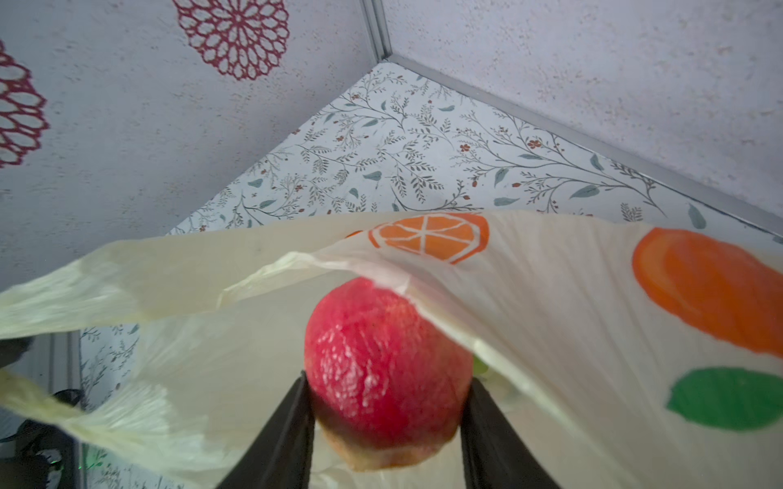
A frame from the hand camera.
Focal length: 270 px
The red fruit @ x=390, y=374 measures 0.05 meters across.
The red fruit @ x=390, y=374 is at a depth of 0.07 meters.
